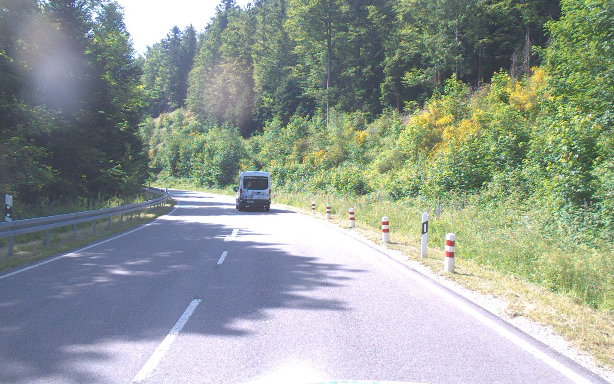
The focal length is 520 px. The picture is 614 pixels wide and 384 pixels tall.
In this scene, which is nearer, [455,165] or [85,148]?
[455,165]

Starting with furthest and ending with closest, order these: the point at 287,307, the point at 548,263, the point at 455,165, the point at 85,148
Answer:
the point at 85,148 → the point at 455,165 → the point at 548,263 → the point at 287,307

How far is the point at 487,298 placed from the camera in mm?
7639

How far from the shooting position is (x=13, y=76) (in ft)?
75.3

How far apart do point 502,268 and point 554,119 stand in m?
12.2

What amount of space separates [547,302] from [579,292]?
1834 mm

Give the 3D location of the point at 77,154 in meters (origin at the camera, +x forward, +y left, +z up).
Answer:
(34.28, 15.55, 2.21)

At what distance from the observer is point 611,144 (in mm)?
18742

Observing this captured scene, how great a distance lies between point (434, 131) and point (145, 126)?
27764 mm

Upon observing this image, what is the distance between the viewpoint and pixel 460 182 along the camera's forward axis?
20342mm

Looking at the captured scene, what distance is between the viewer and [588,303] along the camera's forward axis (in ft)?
26.5

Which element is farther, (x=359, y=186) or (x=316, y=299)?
(x=359, y=186)

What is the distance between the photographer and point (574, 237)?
29.9 ft

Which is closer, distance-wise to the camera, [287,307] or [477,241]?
[287,307]

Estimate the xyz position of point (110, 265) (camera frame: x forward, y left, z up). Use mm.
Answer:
(10418, 4076, -1470)

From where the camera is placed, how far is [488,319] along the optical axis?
6.28 meters

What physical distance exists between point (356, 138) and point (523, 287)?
150 feet

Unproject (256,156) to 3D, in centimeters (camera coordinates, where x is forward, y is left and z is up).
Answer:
(7972, 856, 469)

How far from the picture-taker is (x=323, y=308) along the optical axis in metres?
6.87

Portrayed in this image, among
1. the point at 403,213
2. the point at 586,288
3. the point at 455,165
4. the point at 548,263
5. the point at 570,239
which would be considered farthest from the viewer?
the point at 455,165

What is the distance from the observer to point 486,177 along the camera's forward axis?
67.0ft

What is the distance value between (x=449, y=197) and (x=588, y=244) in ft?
38.0

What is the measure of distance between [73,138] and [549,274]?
99.6ft
